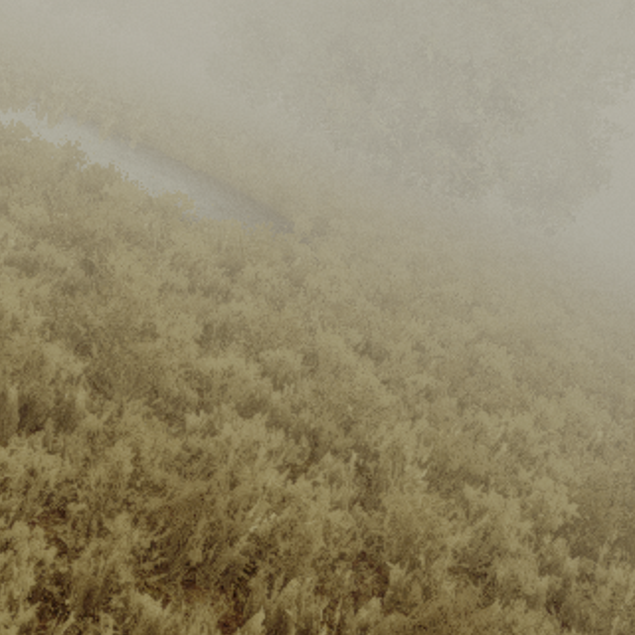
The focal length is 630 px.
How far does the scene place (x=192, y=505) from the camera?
4368 mm

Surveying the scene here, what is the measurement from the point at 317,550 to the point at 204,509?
0.75 metres

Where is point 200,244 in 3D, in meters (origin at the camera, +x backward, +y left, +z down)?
(-8.33, 1.50, -1.01)

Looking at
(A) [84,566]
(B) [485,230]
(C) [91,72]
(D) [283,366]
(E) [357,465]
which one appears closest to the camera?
(A) [84,566]

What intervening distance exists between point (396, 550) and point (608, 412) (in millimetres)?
6971

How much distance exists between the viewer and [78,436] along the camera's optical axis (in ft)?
15.4

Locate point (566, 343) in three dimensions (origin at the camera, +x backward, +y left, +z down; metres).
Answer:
(-12.91, -5.16, 0.45)

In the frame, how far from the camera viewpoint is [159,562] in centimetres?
385

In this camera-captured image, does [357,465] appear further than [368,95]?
No

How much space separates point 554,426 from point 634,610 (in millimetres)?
2811

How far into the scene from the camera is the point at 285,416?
19.5 feet

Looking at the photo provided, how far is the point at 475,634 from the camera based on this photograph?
3983 millimetres

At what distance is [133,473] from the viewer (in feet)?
14.1

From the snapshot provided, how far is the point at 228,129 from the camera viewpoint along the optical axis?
74.4 feet

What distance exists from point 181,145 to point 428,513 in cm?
1476

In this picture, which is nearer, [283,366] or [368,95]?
[283,366]

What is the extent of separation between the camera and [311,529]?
4176 mm

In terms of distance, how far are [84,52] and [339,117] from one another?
11.6 meters

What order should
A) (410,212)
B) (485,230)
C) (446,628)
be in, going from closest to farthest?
(446,628) < (410,212) < (485,230)

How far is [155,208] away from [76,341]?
4.78 meters

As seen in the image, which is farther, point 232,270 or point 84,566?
point 232,270

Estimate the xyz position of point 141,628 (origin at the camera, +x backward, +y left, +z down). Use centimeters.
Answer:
(-363, 90, 157)
